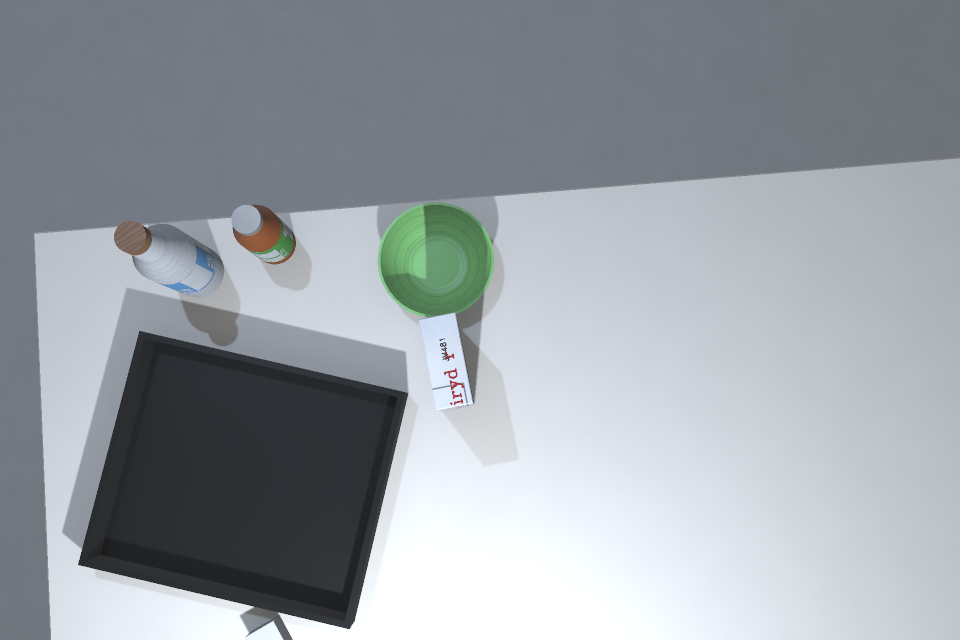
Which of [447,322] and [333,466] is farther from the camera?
[333,466]

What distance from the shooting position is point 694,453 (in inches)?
45.78

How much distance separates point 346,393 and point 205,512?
0.679 feet

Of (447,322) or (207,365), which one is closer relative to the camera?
(447,322)

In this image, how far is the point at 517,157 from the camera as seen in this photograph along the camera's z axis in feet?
6.936

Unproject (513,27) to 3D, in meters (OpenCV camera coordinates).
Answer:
(0.070, -0.612, 2.140)

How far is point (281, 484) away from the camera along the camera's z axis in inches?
45.58

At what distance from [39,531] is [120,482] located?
1032 millimetres

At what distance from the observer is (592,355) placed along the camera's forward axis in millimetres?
1174

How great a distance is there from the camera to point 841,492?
1158 millimetres

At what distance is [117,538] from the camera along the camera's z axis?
1152 millimetres

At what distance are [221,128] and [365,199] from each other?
336 mm

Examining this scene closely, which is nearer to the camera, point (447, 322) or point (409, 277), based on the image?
point (447, 322)

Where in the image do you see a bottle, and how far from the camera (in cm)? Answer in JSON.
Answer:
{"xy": [171, 258], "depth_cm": 102.1}

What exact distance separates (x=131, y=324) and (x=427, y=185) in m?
1.016

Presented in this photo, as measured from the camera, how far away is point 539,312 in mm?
1179

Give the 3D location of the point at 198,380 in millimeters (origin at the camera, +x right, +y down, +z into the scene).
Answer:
(-322, 69, 1169)

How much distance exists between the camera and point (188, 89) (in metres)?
2.129
